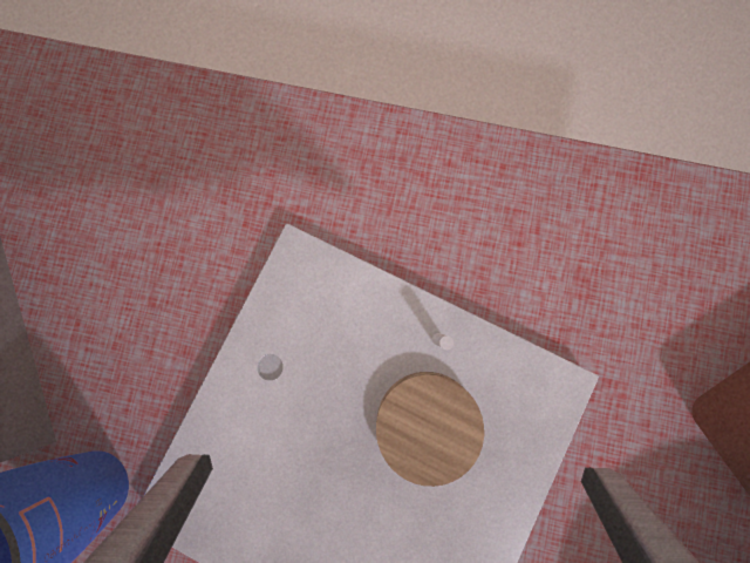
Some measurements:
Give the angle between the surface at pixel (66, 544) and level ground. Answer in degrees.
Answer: approx. 84 degrees
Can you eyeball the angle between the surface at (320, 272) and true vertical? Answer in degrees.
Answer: approx. 90 degrees
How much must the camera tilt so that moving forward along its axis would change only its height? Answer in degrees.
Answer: approx. 6 degrees
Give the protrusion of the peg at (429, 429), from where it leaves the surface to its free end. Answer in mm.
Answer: approx. 11 millimetres
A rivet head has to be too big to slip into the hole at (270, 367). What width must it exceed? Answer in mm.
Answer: approx. 13 millimetres
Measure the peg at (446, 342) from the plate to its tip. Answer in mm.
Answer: approx. 27 millimetres
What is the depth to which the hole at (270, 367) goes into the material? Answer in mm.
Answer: approx. 4 millimetres
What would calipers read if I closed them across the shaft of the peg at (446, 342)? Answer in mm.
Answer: approx. 6 millimetres
